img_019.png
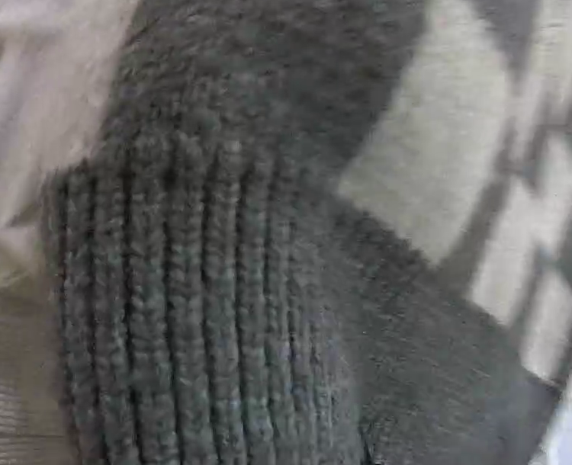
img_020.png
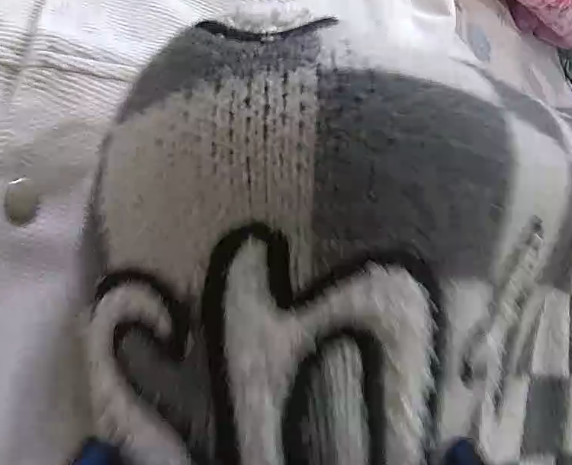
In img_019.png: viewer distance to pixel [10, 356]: 12cm
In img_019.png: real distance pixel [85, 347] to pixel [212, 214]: 3cm
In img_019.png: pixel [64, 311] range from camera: 6cm
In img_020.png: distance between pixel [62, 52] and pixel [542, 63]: 77cm
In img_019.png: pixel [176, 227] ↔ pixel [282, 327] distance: 2cm
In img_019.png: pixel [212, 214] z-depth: 7cm
